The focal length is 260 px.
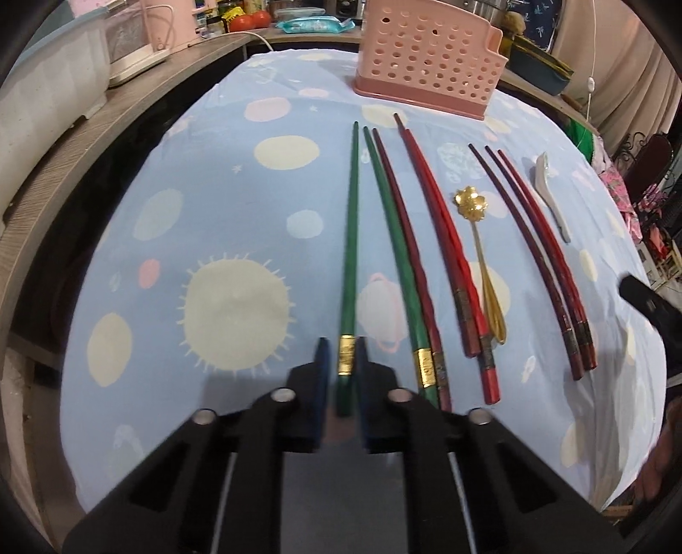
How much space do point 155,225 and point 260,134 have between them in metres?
0.12

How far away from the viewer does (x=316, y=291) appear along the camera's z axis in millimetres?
139

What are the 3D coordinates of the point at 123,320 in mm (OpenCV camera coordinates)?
(-134, 27, 118)

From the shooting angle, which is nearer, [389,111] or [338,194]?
[338,194]

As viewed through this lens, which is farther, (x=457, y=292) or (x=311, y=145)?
(x=311, y=145)

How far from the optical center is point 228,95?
247mm

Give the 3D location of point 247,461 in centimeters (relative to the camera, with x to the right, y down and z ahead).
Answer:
(-2.3, 4.5, 4.9)

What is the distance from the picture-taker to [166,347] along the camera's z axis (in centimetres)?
11.5

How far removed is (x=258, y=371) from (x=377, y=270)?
3.30 inches

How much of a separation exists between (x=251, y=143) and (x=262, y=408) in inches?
8.11

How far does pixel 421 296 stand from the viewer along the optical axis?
0.14m

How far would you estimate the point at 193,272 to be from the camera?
13.7 centimetres

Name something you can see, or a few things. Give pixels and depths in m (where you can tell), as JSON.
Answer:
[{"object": "blue patterned tablecloth", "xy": [212, 191], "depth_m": 0.167}, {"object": "green chopstick", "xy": [350, 238], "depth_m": 0.157}, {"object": "wooden counter", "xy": [85, 141]}, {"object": "pink perforated utensil holder", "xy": [426, 59], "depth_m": 0.208}, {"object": "gold flower spoon", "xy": [471, 200], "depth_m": 0.170}]

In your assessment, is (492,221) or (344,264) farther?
(492,221)

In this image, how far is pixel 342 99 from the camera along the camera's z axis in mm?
244

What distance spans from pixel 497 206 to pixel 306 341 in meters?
0.18

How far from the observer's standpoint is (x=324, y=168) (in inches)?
7.28

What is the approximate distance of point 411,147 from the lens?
0.20m
